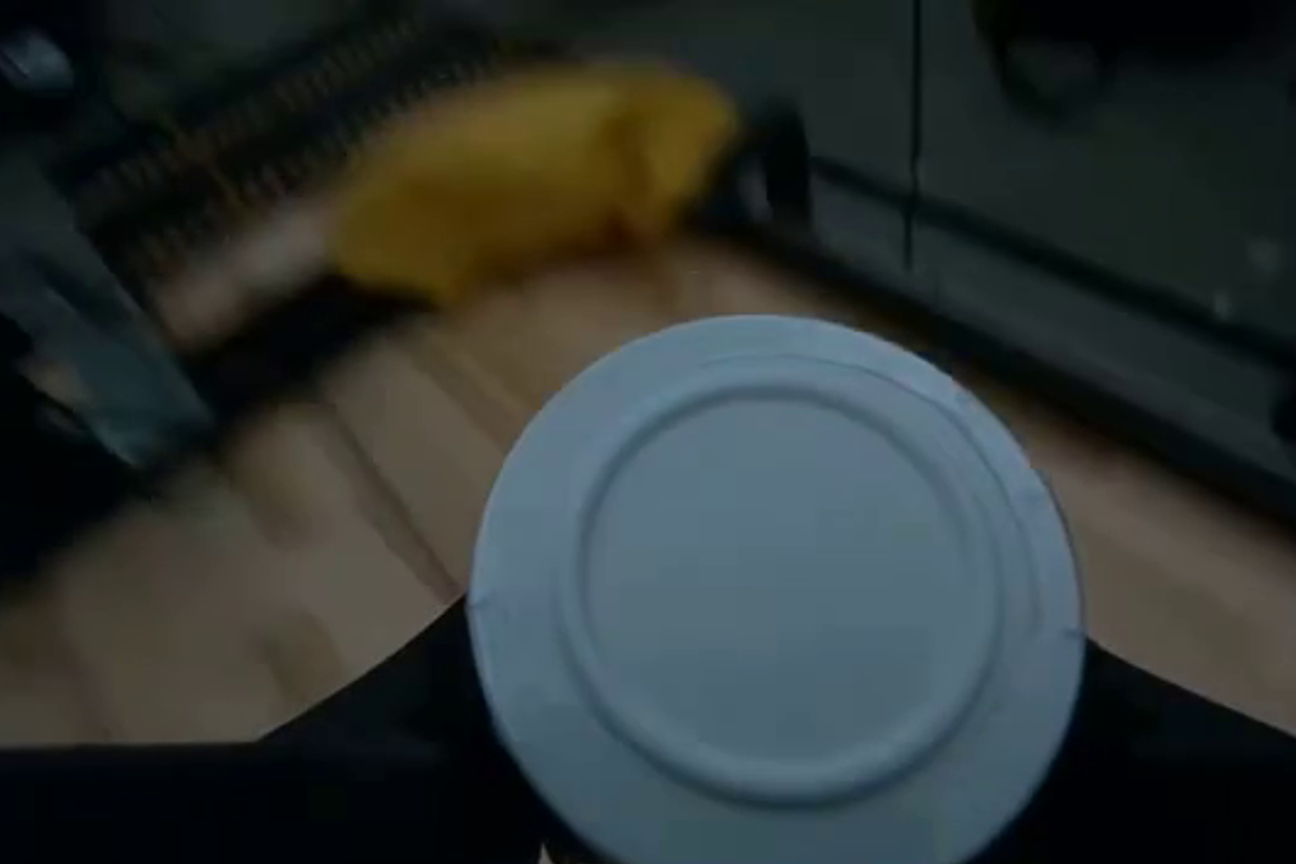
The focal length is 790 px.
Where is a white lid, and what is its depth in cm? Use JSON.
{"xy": [774, 621], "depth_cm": 5.9}
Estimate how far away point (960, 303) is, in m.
0.39
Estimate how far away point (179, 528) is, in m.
0.40
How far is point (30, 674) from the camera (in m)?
0.36
